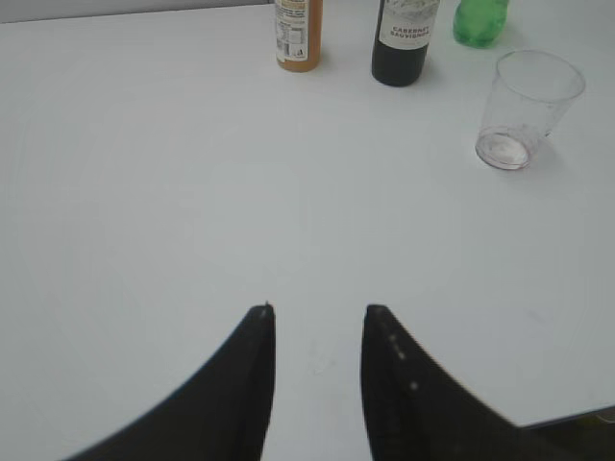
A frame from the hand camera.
Nearest to the fingers out of the cup and the red wine?
(1) the cup
(2) the red wine
Answer: 1
